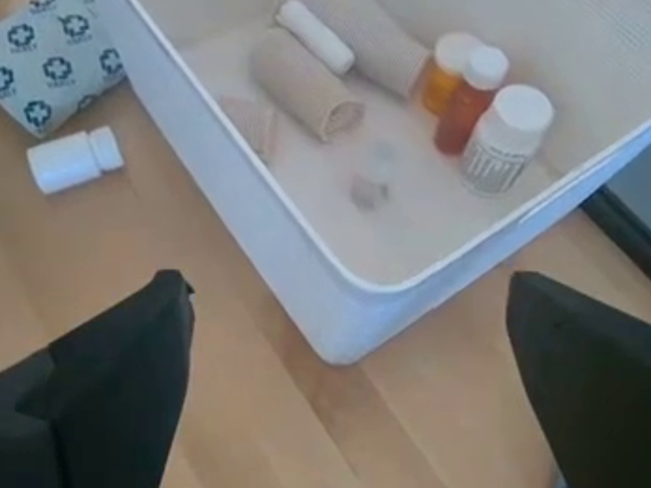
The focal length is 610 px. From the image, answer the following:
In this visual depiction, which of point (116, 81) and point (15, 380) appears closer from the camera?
point (15, 380)

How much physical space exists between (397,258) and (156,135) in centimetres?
23.8

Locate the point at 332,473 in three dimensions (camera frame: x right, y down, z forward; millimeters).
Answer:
(4, 157, 426)

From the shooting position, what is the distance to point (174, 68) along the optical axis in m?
0.312

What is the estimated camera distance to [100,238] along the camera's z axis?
0.485 m

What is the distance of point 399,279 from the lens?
490mm

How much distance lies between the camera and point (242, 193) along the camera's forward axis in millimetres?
349

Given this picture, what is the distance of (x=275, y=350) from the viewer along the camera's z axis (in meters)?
0.458

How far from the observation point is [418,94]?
22.39 inches

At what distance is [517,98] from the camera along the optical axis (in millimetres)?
463

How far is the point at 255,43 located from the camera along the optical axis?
1.913 feet

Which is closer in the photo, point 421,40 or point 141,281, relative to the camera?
point 141,281

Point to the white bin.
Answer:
(436, 60)

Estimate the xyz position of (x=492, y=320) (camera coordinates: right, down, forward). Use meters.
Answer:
(0.129, 0.059, 0.484)

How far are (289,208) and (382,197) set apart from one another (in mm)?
261

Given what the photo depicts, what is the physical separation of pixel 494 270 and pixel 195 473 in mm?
276

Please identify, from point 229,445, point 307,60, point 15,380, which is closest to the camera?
point 15,380

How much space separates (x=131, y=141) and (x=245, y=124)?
103 millimetres
